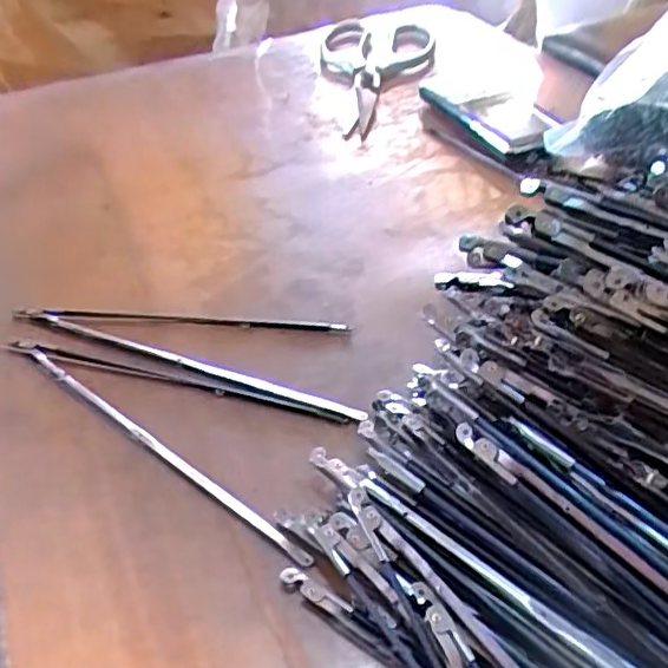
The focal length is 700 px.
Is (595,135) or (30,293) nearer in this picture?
(30,293)

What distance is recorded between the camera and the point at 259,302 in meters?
0.355

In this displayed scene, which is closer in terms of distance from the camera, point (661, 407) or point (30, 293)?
point (661, 407)

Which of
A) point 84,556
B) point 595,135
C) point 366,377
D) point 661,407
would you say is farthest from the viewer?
point 595,135

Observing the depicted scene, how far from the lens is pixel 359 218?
0.418 m

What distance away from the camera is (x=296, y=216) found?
16.51 inches

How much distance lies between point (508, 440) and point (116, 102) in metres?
0.467

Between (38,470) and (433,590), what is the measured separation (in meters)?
0.168

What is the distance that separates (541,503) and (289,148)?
0.331 meters

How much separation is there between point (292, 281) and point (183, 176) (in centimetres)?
14.5

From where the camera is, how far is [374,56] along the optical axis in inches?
24.23

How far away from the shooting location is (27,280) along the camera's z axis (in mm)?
389

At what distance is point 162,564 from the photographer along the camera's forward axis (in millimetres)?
254

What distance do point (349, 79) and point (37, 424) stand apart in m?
0.380

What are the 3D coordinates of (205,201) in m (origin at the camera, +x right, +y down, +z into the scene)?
(-0.083, -0.086, 0.453)

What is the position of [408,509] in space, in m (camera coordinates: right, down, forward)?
(0.026, 0.062, 0.247)

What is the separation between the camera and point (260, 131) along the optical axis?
0.521 m

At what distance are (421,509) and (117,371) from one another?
16.1 cm

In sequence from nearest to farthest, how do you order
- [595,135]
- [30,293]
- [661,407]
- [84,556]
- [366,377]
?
1. [661,407]
2. [84,556]
3. [366,377]
4. [30,293]
5. [595,135]

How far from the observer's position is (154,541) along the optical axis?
26.0 cm

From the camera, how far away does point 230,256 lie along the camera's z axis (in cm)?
38.8

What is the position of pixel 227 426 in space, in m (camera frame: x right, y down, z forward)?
(-0.046, 0.040, 0.300)

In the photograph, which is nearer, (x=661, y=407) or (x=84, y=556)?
(x=661, y=407)
